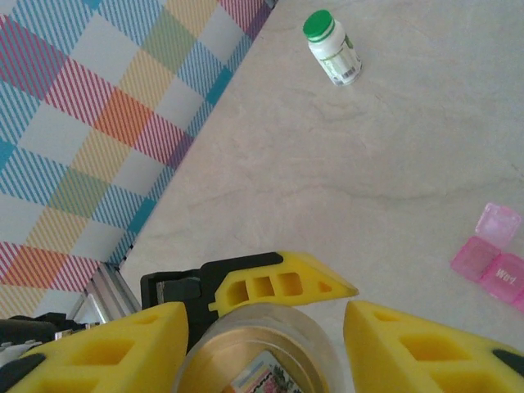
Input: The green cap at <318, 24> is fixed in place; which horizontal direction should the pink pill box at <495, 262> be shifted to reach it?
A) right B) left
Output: B) left
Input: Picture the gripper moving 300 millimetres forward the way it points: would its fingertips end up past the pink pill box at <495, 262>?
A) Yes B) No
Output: A) Yes
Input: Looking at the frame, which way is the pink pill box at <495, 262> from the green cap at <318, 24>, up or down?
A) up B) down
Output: B) down
